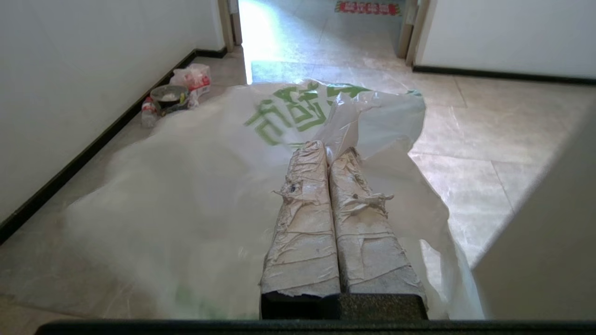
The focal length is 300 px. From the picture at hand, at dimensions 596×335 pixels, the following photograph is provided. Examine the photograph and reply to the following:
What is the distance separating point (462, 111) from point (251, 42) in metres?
1.46

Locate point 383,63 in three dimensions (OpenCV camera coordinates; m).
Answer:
(0.533, -0.666, 1.889)

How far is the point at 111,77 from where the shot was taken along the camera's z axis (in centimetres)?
126.7

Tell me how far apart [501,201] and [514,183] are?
0.13m

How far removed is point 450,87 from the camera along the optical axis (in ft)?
5.44

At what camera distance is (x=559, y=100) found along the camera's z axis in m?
1.56

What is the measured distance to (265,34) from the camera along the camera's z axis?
7.427 feet

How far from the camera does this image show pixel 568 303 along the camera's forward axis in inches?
7.92

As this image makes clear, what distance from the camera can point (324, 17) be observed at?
2633mm

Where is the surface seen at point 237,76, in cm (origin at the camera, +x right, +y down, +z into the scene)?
(-35.5, -53.5, 174.3)

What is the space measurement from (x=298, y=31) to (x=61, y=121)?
70.10 inches

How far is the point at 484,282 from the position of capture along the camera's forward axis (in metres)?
0.30

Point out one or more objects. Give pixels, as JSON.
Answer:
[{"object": "trash bag", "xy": [223, 185]}]

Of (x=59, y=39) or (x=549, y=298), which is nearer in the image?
(x=549, y=298)

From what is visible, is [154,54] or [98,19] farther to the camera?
[154,54]

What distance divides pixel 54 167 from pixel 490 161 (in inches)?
64.46

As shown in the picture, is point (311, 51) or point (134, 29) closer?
point (134, 29)

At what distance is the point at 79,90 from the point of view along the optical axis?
1121 mm
